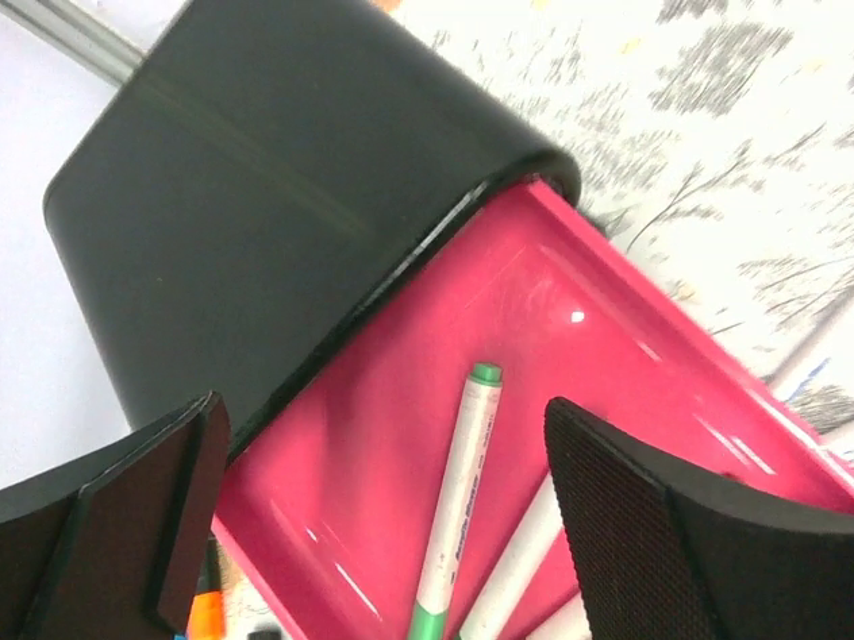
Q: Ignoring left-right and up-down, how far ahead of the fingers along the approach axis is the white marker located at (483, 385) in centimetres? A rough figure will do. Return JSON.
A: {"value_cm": 4}
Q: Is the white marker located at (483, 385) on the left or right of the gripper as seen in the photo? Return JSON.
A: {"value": "right"}
